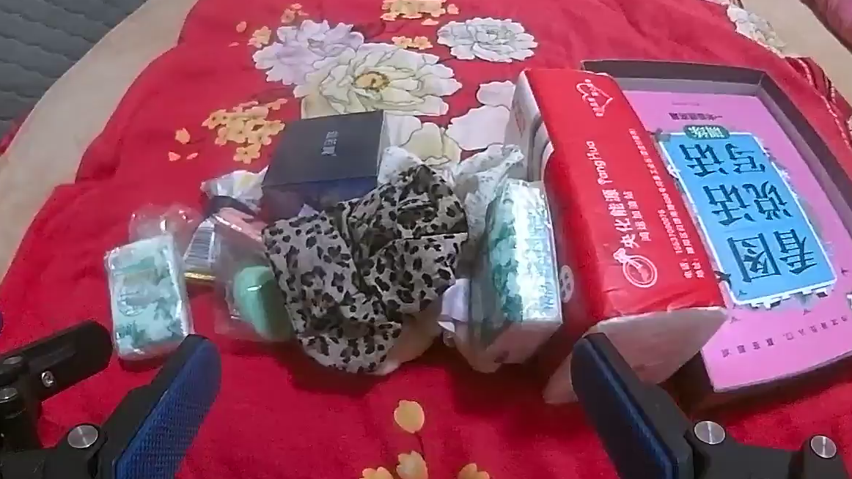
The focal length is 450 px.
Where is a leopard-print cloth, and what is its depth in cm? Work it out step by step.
Location: (362, 264)
Edges: (288, 311), (465, 241)
Size in pixels = √((465 - 288)² + (311 - 241)²) = 190 px
Physical size ≈ 9.6 cm
Distance from the camera = focal length · physical size / size in pixels = 450 · 9.6 / 190 = 22.7 cm
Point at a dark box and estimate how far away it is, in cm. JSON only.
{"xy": [325, 162], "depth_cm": 27.5}
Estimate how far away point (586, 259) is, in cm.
17.6
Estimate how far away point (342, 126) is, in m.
0.301
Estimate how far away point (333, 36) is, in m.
0.519
